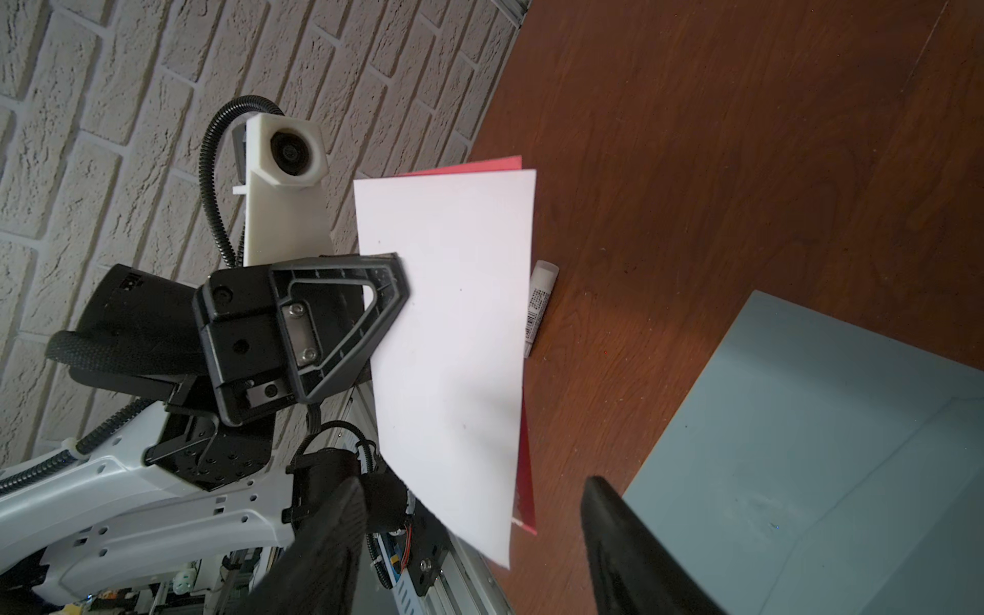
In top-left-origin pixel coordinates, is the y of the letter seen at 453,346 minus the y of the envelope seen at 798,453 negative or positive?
Negative.
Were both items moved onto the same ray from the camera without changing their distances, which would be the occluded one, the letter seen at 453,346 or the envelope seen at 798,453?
The envelope.
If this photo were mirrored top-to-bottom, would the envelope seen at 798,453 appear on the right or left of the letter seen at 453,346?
Right.
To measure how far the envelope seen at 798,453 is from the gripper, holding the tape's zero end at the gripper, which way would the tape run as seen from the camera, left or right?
Right.
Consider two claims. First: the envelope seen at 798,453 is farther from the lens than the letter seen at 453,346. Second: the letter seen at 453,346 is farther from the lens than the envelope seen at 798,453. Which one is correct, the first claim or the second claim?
The first claim.
